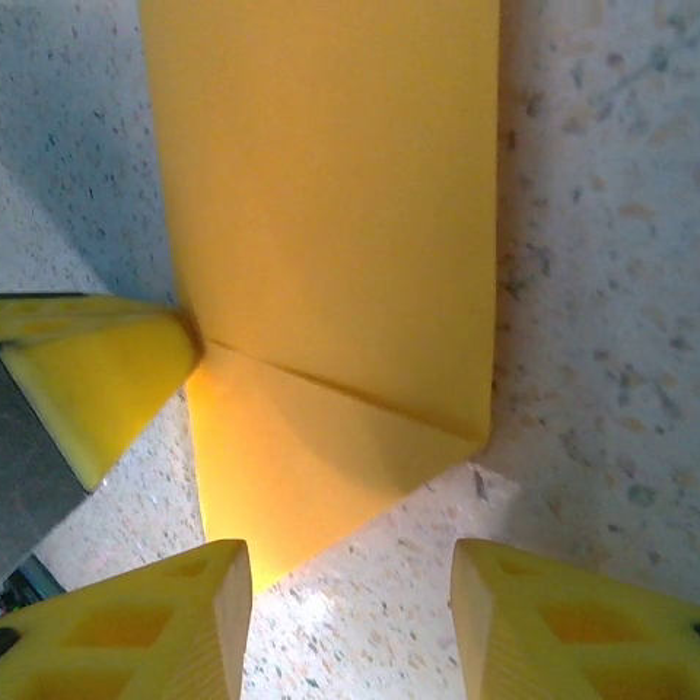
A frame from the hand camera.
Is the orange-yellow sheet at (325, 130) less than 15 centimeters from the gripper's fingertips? yes
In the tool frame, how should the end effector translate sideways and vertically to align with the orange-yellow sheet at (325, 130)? 0.4 centimeters to the left, then 6.4 centimeters up
